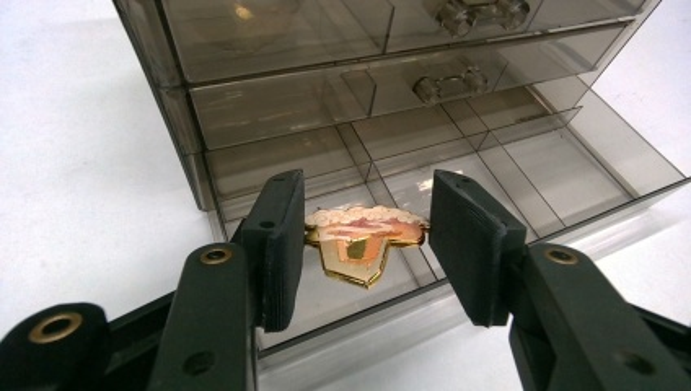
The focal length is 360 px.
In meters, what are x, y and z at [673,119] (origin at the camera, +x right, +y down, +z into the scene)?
(0.232, -0.054, 0.249)

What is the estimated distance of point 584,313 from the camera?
0.06 metres

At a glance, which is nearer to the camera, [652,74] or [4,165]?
[4,165]

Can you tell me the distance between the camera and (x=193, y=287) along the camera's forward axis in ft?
0.20

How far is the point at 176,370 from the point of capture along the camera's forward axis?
0.152 ft

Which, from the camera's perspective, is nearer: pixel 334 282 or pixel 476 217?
pixel 476 217

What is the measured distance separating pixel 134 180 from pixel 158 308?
0.13m

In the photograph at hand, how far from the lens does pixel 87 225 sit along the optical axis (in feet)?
0.52

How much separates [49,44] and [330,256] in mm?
256

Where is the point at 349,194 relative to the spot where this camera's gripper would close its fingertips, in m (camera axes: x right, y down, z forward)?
(-0.008, -0.002, 0.069)

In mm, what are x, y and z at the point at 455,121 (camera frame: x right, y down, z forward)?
(68, -46, 219)

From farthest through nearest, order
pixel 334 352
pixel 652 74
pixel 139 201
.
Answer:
1. pixel 652 74
2. pixel 139 201
3. pixel 334 352

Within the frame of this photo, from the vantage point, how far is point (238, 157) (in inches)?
7.32

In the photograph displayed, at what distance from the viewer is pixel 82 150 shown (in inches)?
7.13

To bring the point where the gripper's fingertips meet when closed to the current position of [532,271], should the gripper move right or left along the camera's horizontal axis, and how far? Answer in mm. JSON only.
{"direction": "right", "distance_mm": 26}

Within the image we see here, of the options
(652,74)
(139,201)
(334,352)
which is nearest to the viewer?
(334,352)

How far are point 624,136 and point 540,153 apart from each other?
4.2cm

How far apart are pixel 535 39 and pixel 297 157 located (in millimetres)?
127

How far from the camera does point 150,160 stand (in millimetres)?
182

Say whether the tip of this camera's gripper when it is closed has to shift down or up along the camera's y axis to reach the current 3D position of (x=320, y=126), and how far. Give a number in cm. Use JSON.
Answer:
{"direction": "up", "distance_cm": 3.2}

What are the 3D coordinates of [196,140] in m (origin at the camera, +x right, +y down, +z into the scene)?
(-0.056, -0.021, 0.133)

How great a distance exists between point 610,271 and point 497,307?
135 millimetres

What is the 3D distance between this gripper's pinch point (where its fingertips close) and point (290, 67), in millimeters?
56

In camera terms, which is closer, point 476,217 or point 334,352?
point 476,217

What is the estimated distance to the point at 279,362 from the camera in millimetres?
134

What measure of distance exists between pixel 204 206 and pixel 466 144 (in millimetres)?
147

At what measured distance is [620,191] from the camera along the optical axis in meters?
0.20
